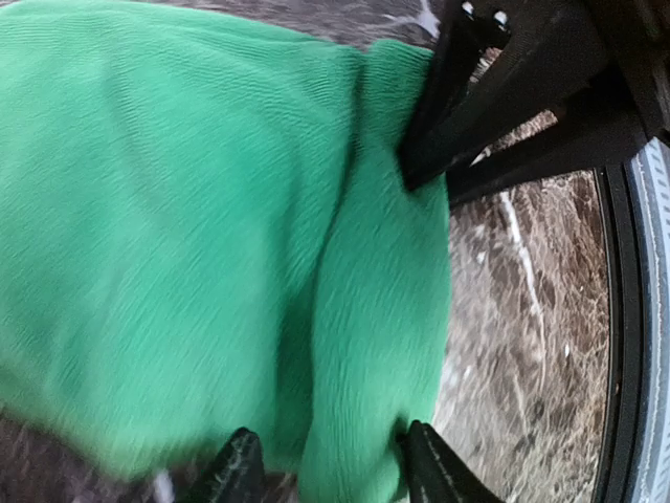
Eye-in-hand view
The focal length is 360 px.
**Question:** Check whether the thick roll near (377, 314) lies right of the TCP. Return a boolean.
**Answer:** true

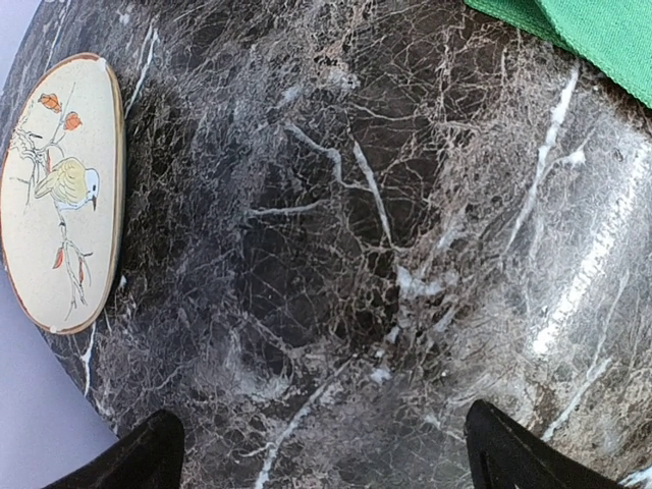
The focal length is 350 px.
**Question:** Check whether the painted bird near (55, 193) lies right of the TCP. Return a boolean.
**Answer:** false

